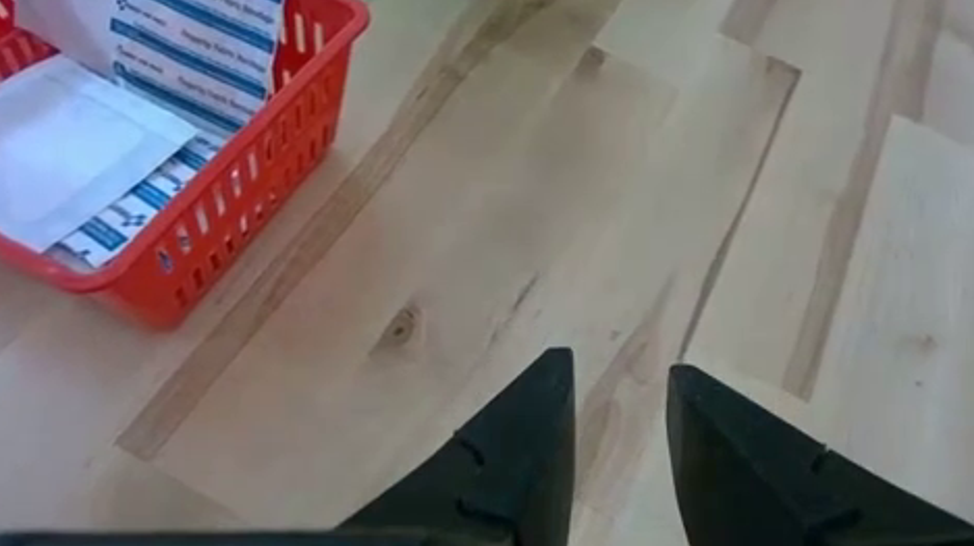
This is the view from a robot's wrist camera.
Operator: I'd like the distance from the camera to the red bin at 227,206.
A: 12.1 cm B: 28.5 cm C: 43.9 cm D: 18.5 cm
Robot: D
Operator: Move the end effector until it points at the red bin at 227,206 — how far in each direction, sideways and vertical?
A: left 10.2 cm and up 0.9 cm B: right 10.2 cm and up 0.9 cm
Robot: A
